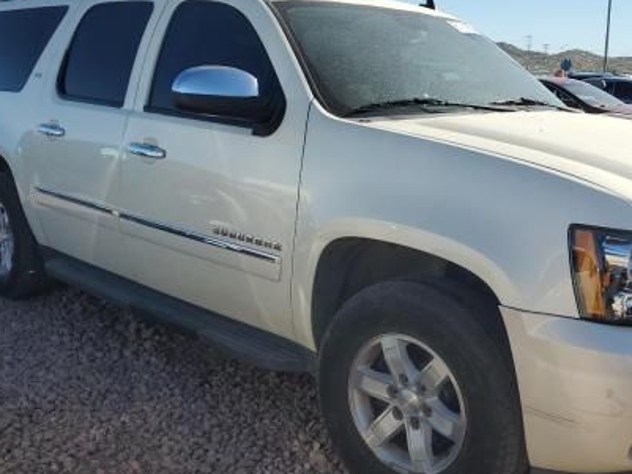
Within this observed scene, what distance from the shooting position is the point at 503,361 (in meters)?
2.46

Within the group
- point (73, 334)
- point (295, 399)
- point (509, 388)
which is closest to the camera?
point (509, 388)

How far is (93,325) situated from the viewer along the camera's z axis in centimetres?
480

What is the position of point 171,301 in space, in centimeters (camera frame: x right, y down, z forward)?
(-69, 31, 390)

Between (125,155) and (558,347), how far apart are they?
2426 mm

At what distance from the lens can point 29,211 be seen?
487 centimetres

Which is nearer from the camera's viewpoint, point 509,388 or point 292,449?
point 509,388

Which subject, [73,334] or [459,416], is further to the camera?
[73,334]

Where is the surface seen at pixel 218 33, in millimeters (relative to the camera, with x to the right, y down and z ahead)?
(-440, -924, 3661)

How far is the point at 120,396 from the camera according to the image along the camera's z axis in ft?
12.6

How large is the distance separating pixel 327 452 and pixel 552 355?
1.31m

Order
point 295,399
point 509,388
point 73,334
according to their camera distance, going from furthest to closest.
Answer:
point 73,334
point 295,399
point 509,388

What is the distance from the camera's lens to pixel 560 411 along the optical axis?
2324 millimetres

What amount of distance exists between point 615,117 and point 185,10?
84.1 inches

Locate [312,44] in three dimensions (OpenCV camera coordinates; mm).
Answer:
(-11, -812, 3368)

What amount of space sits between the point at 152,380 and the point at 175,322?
49cm

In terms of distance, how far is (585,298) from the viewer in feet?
7.44

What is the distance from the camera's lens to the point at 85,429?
3.51 metres

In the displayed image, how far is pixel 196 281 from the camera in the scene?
368 cm

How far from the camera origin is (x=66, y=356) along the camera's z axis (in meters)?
4.32

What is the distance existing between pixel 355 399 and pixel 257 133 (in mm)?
1134

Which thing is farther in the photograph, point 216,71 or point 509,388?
point 216,71

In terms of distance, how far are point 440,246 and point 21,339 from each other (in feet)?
9.64
